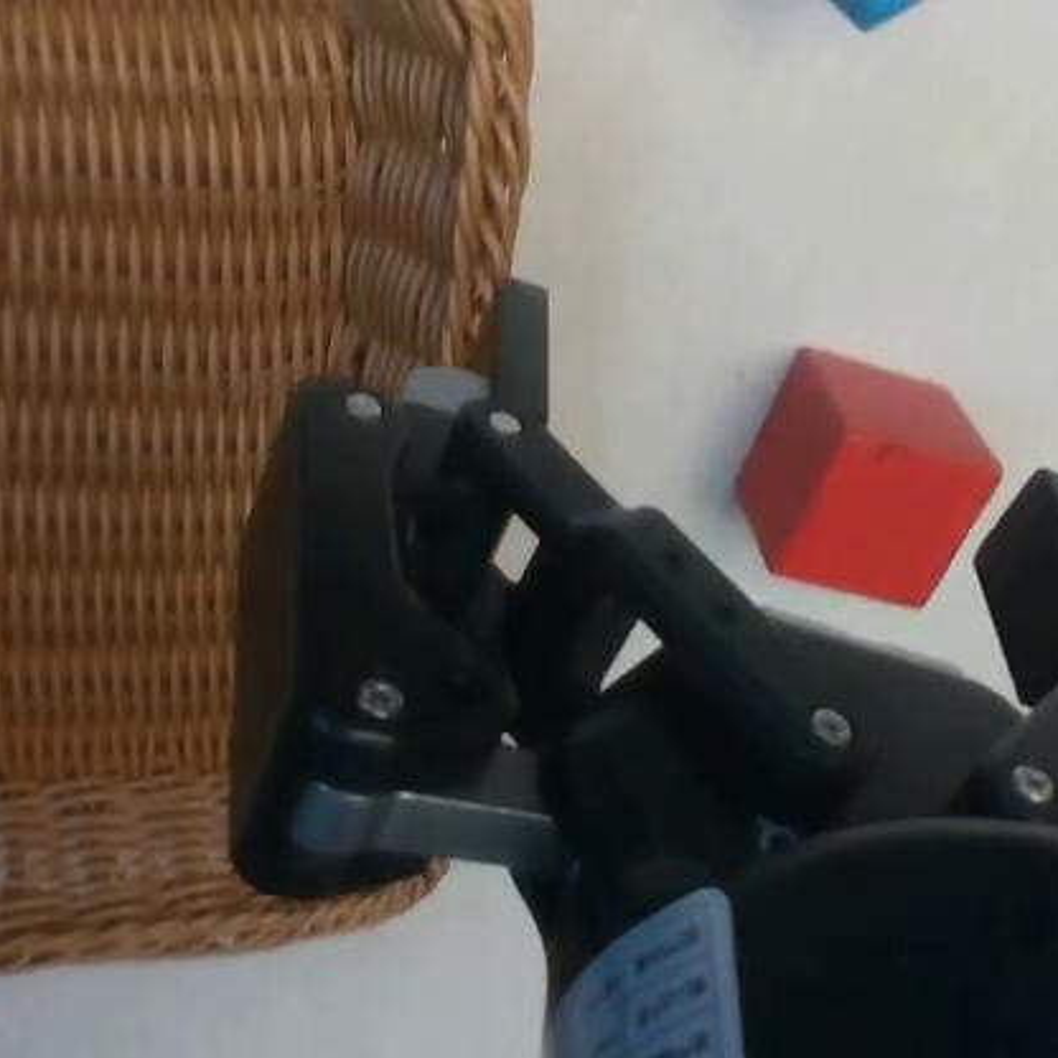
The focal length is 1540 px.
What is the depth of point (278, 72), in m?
0.366
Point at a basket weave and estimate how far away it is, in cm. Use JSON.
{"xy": [77, 230], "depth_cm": 37.9}
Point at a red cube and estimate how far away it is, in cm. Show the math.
Position in the image: (868, 476)
Edges: (751, 448), (978, 514)
Span in the image = sqrt((978 - 751)^2 + (514 - 448)^2) = 236 px
Actual span ≈ 6.9 cm
Depth = focal length * actual span / span in the image = 1540 * 6.9 / 236 = 45.0 cm
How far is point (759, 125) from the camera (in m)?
0.402
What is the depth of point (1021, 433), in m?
0.471
